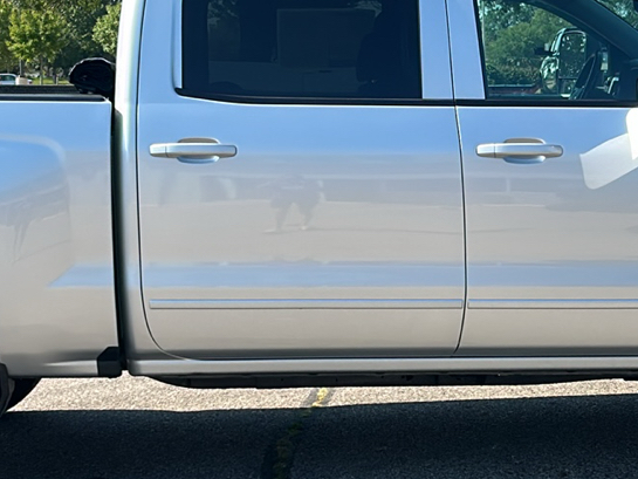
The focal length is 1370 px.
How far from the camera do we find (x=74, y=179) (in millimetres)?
4589

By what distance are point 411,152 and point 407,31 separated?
48 centimetres

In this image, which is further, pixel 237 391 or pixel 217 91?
pixel 237 391

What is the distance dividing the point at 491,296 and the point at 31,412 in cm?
269

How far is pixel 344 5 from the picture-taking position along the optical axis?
4.83 metres

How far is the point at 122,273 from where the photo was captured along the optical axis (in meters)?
4.65

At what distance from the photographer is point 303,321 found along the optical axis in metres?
4.67

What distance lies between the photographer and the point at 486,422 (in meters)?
6.00

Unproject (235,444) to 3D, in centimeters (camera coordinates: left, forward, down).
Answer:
(35, 573, 85)

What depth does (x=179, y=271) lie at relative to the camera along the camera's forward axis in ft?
15.2

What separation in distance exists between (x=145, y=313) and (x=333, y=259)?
2.17 feet

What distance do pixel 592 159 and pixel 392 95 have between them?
717 millimetres

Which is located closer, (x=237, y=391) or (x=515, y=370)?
(x=515, y=370)

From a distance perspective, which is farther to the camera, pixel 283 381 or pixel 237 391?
pixel 237 391

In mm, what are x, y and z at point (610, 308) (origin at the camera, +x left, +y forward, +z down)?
(-1000, 4706, 236)

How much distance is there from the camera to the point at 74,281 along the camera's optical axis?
4631 mm

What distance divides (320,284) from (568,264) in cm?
85

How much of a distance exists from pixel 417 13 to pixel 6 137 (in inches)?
58.5

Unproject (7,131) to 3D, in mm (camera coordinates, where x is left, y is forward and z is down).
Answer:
(1043, 4584, -362)

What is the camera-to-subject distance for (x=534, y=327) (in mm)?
4721

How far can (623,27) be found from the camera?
4.94m
